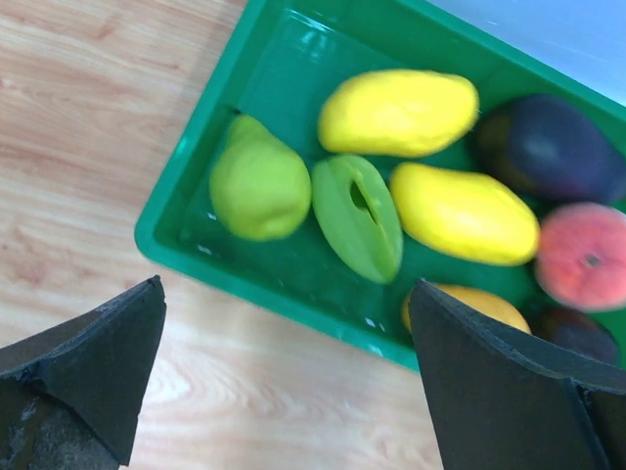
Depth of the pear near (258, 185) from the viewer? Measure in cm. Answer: 26.8 cm
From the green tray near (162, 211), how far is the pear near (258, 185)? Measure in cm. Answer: 6.2 cm
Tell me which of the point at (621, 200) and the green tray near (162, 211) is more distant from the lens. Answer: the point at (621, 200)
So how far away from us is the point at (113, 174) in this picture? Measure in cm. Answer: 31.2 cm
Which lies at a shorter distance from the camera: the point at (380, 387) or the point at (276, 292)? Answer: the point at (276, 292)
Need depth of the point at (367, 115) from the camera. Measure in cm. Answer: 29.9 cm
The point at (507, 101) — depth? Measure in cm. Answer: 34.4 cm
